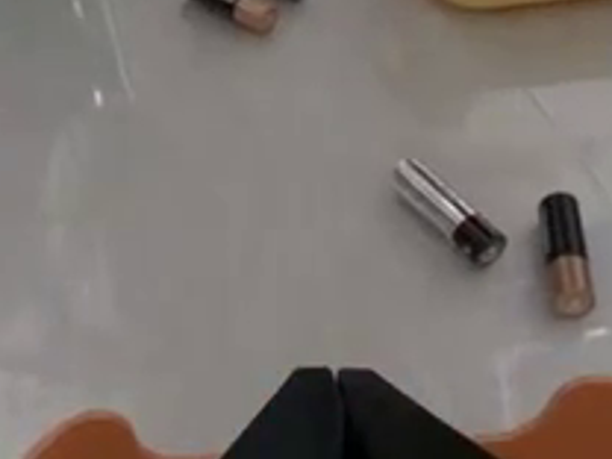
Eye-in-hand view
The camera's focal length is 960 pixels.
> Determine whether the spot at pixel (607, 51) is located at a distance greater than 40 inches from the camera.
No.
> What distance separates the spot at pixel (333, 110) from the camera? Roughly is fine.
40 centimeters.
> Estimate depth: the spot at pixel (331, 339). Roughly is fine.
31 centimeters.
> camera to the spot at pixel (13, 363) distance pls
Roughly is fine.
30 centimeters.
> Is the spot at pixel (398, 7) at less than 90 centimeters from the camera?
Yes.
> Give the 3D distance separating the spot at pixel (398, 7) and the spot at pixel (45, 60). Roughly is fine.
17 centimeters.
